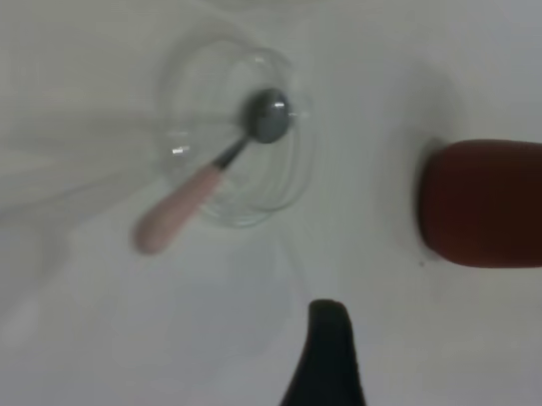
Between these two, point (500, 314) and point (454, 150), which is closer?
point (454, 150)

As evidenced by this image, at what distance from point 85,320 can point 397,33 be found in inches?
11.16

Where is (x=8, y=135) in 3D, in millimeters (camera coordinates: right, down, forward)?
(-89, -23, 208)

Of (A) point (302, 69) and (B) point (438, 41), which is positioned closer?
(A) point (302, 69)

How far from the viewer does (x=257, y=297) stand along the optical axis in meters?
0.309

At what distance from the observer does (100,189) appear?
0.236 metres

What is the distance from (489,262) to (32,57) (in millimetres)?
335

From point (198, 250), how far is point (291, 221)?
0.069 m

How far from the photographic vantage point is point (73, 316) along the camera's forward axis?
229mm

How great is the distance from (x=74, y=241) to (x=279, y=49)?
5.94 inches

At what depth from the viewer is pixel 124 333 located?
247 millimetres

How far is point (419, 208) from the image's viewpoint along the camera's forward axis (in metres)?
0.441

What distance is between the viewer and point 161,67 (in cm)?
25.8

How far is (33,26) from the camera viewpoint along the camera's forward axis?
21.5 cm

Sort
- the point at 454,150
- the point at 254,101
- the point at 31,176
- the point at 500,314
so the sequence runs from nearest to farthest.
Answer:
the point at 31,176 < the point at 254,101 < the point at 454,150 < the point at 500,314

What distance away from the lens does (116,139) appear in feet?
0.792

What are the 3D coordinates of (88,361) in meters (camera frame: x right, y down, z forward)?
(-0.070, 0.061, 0.234)

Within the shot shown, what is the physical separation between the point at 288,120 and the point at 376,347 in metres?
0.170

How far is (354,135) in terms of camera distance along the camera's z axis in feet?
1.225

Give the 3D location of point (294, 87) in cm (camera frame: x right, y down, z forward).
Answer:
(1.3, -6.2, 32.7)

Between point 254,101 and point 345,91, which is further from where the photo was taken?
point 345,91

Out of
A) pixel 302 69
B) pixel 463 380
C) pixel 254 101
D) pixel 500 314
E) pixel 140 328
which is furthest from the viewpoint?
pixel 500 314

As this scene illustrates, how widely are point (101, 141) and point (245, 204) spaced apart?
0.281 ft
